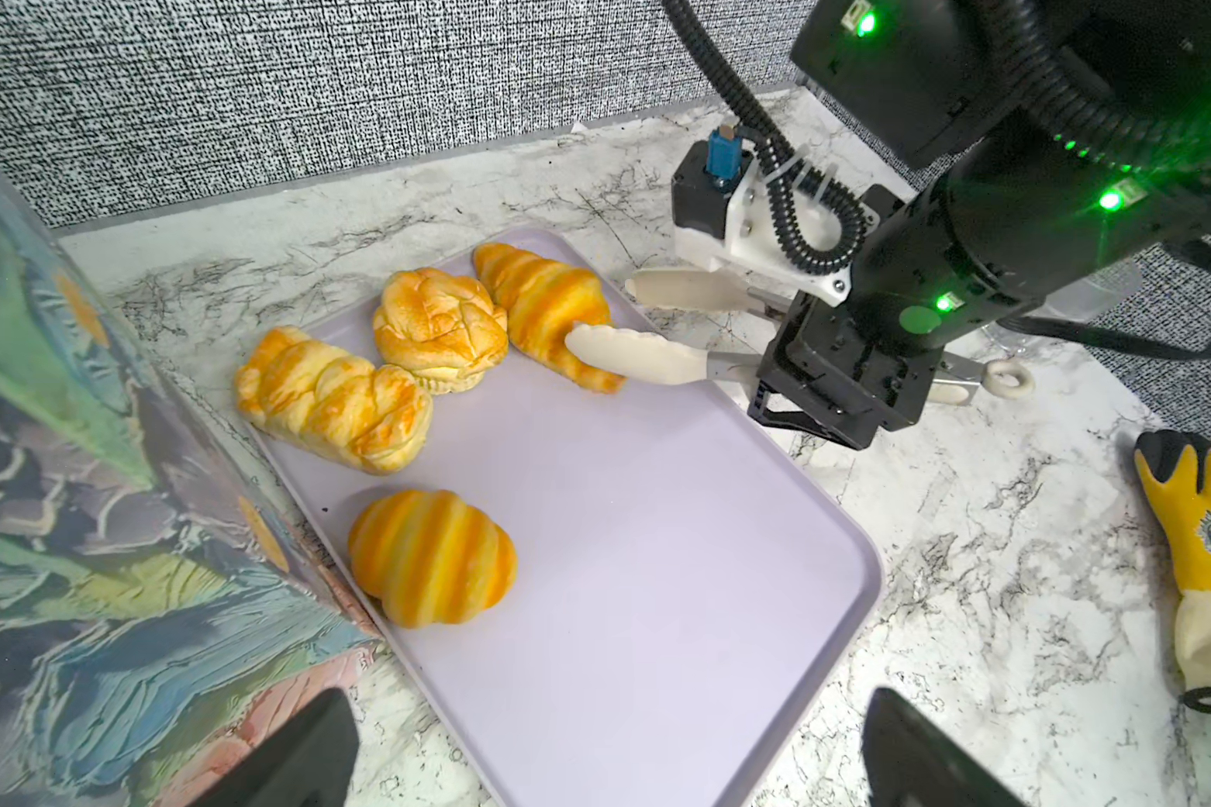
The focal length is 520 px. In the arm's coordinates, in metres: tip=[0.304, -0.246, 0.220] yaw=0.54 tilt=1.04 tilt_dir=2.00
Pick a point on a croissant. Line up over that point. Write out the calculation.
Croissant: pixel (547, 291)
Spot straight below the gripper: (524, 755)
Gap right in the image: about -0.004 m
Gap up in the image: about 0.261 m
Image right, in the arm's axes = (cos(yaw), sin(yaw)) = (cos(0.54), sin(0.54)) = (0.858, 0.514)
Image up, in the arm's axes = (-sin(yaw), cos(yaw)) = (-0.514, 0.858)
Move = gap right * image right + gap up * image up = -0.004 * (0.858, 0.514) + 0.261 * (-0.514, 0.858) = (-0.138, 0.222) m
Target = tip + move = (0.304, -0.246) + (-0.138, 0.222) = (0.166, -0.024) m
Length of the move = sqrt((-0.138)^2 + 0.222^2) = 0.261 m
Lined up to begin with (within 0.02 m)? 0.261 >= 0.02, so no
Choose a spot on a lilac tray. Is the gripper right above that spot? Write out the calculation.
Lilac tray: pixel (625, 691)
Spot straight below the gripper: (524, 755)
Gap right in the image: about 0.055 m
Gap up in the image: about 0.029 m
Image right, in the arm's axes = (cos(yaw), sin(yaw)) = (cos(0.54), sin(0.54)) = (0.858, 0.514)
Image up, in the arm's axes = (-sin(yaw), cos(yaw)) = (-0.514, 0.858)
Move = gap right * image right + gap up * image up = 0.055 * (0.858, 0.514) + 0.029 * (-0.514, 0.858) = (0.032, 0.053) m
Target = tip + move = (0.304, -0.246) + (0.032, 0.053) = (0.336, -0.193) m
Length of the move = sqrt(0.032^2 + 0.053^2) = 0.062 m
Lined up (within 0.02 m)? 0.062 >= 0.02, so no
